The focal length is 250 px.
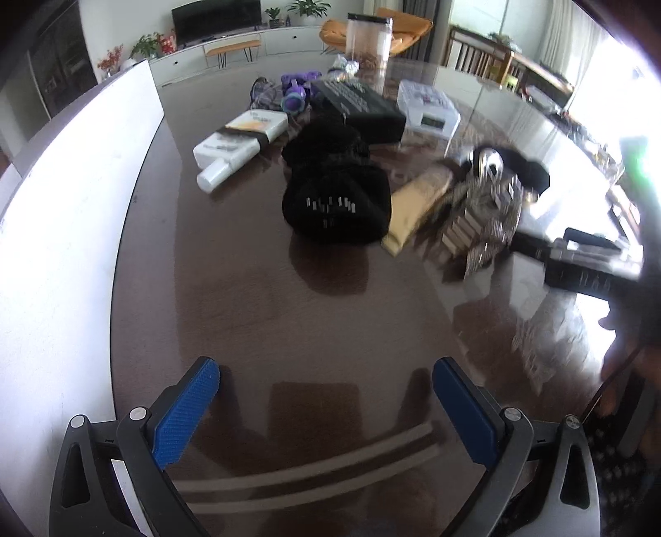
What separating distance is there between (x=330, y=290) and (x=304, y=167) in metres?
0.072

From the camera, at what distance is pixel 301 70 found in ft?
1.026

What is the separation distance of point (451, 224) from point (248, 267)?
0.126 meters

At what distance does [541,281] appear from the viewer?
141 mm

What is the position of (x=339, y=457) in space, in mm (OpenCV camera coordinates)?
(7, 78, 97)

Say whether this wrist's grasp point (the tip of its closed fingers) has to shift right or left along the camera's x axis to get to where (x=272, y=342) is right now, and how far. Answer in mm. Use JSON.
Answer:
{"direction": "left", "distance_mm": 25}

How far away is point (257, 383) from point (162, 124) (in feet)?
1.109

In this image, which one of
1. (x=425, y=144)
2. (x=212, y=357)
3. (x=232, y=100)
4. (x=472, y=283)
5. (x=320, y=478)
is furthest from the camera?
(x=232, y=100)

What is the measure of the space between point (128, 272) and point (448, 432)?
214 mm

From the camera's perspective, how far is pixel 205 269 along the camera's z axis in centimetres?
13.8

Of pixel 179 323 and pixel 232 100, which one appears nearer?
pixel 179 323

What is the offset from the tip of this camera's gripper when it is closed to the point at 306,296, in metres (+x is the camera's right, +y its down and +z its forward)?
(-0.009, -0.030, 0.001)

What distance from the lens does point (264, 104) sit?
21.9cm

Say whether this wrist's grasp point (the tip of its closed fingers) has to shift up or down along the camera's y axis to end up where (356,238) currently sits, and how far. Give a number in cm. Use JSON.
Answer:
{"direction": "up", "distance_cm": 5.7}

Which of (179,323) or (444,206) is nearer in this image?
(179,323)

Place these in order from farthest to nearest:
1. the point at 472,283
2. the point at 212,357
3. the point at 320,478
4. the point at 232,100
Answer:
1. the point at 232,100
2. the point at 472,283
3. the point at 212,357
4. the point at 320,478

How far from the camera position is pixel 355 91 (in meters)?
0.188

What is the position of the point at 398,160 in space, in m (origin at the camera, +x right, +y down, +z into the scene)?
(0.062, -0.106, 0.188)

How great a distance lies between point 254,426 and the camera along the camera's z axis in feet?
0.334

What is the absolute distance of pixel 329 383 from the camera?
112 millimetres

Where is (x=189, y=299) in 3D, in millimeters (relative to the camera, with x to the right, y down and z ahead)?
(-75, 7, 129)

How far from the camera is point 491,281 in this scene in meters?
0.139

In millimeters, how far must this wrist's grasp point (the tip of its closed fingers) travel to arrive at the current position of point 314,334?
14

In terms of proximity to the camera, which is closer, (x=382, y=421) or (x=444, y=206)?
(x=382, y=421)

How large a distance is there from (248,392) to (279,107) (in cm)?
27.6

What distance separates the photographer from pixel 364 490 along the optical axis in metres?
0.089
